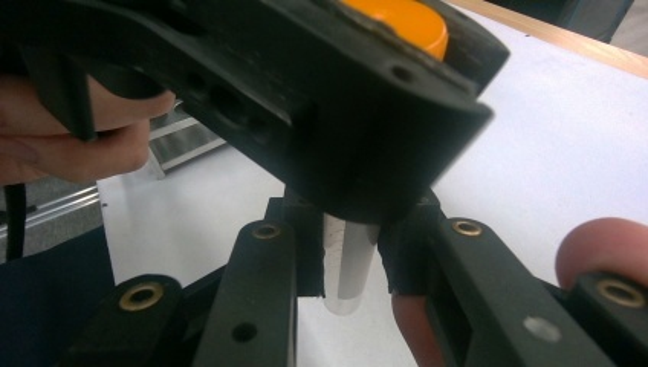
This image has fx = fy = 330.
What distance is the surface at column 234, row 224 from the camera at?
around 23.0 cm
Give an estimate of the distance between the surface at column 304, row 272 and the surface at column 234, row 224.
around 14.4 cm
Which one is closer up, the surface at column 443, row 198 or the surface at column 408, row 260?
the surface at column 408, row 260
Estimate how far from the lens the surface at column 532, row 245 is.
around 21.0 cm
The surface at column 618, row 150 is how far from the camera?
around 26.5 cm
